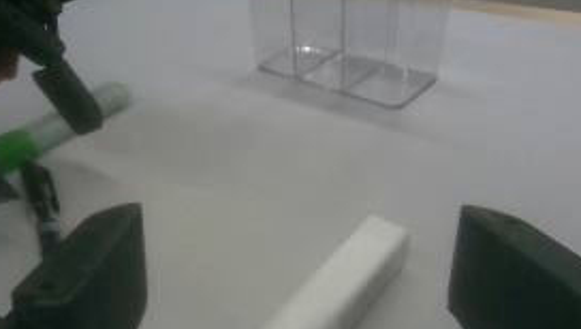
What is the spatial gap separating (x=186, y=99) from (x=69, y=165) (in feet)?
0.328

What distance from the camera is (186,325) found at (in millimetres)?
183

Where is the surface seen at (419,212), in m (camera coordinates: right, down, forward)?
(0.063, 0.024, 0.231)

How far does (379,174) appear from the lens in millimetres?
258

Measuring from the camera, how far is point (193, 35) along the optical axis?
450 mm

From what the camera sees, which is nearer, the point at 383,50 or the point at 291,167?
the point at 291,167

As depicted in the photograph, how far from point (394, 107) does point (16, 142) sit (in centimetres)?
24.4

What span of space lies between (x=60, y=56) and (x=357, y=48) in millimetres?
176

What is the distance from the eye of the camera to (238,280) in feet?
0.657

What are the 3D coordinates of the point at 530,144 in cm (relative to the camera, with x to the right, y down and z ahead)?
(13.5, -1.1, 27.4)

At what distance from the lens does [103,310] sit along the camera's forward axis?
0.234ft

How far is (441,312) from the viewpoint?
7.21 inches

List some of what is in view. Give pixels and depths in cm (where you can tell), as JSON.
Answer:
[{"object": "white tube", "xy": [321, 315], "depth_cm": 15.7}, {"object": "green marker", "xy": [54, 129]}]

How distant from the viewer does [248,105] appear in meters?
0.330

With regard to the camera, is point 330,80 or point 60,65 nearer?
point 60,65

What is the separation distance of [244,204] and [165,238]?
0.147 feet

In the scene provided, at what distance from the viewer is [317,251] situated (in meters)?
0.214

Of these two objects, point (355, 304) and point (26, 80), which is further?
point (26, 80)
